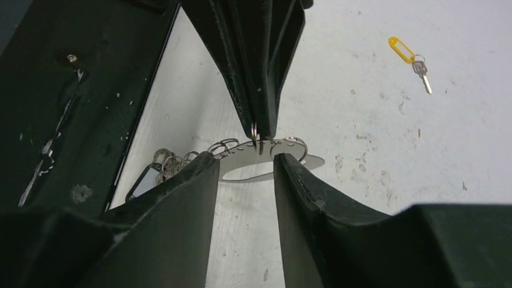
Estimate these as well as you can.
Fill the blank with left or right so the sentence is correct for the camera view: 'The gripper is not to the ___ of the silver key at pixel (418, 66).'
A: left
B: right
B: right

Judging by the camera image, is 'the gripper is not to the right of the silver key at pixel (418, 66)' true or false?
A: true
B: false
A: true

